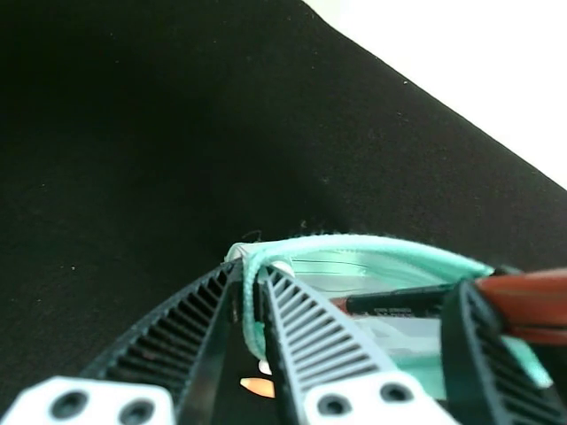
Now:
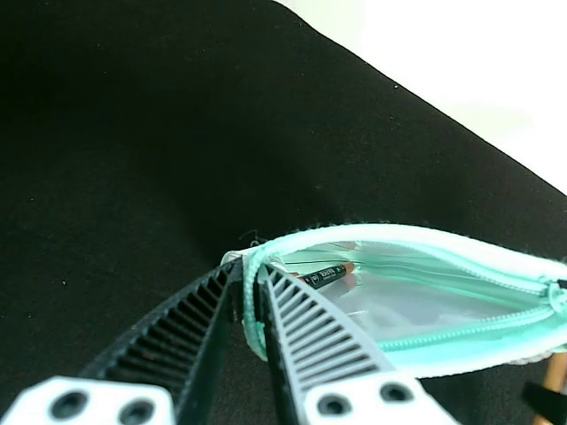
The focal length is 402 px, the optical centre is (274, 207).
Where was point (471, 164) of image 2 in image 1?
[478, 161]
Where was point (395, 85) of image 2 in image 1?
[404, 80]
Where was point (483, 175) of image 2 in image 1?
[489, 173]
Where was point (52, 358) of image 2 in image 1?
[60, 342]
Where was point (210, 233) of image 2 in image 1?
[217, 223]
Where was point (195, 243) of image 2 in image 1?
[202, 232]
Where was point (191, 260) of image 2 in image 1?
[198, 249]
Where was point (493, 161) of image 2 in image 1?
[500, 159]
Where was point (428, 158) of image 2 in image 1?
[435, 154]
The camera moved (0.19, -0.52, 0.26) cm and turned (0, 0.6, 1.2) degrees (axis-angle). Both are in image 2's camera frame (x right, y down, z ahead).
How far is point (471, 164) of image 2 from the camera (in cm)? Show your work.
In image 1: (478, 161)
Lens distortion: small
Without the rotation = (478, 161) rotated by (0, -0.6, -1.2) degrees = (472, 157)
Shift in y = 157 - 164 = -7 px, too small to triangulate
Depth: about 29.2 cm
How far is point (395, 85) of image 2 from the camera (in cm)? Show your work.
In image 1: (404, 80)
Lens distortion: small
Without the rotation = (404, 80) rotated by (0, -0.6, -1.2) degrees = (397, 78)
Shift in y = 78 - 85 = -7 px, too small to triangulate
Depth: about 28.0 cm
